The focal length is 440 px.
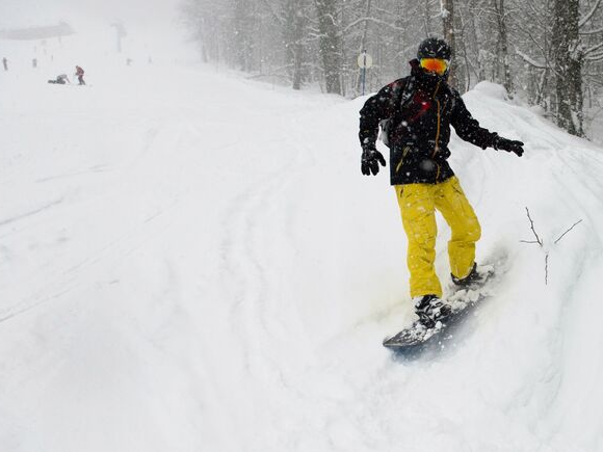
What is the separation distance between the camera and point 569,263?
318 centimetres

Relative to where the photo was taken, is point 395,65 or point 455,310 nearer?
point 455,310

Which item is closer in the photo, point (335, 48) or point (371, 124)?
point (371, 124)

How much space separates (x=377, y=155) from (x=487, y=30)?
24.8 m

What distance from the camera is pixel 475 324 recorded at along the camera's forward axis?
3.10 meters

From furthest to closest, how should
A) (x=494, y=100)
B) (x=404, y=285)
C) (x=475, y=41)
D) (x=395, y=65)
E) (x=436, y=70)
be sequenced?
1. (x=395, y=65)
2. (x=475, y=41)
3. (x=494, y=100)
4. (x=404, y=285)
5. (x=436, y=70)

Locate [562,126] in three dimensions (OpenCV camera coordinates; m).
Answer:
(5.88, -2.24, 9.71)

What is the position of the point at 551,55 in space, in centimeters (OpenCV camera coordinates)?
(633, -430, 1095)

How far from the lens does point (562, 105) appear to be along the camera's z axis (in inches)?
382

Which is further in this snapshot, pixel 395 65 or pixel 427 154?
pixel 395 65

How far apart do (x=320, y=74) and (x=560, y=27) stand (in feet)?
89.7

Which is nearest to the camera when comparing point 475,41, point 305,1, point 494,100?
point 494,100

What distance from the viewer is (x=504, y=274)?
3407 mm

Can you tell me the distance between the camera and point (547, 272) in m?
3.13

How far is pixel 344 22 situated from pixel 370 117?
29364 millimetres

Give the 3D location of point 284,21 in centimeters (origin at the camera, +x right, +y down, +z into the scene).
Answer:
(-102, -1303, 2833)

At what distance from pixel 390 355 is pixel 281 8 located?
31361 mm

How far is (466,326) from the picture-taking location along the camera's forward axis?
3.10 meters

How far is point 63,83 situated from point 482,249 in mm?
24631

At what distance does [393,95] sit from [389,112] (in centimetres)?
12

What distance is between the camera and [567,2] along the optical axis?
30.0 feet

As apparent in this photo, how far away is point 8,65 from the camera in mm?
39920

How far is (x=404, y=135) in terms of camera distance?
3141 mm
